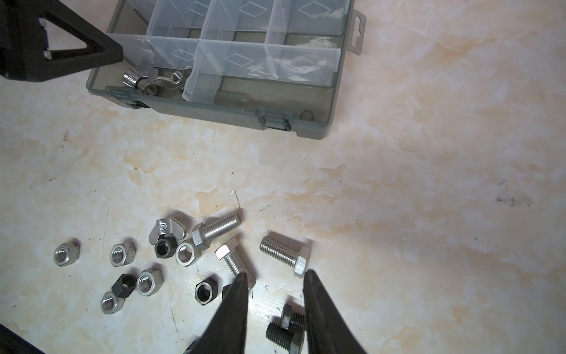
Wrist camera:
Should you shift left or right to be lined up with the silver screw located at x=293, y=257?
Right.
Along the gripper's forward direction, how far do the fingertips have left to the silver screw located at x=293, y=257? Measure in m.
0.073 metres.
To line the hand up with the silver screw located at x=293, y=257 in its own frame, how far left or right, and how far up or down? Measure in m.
0.019 metres right, 0.070 metres down.
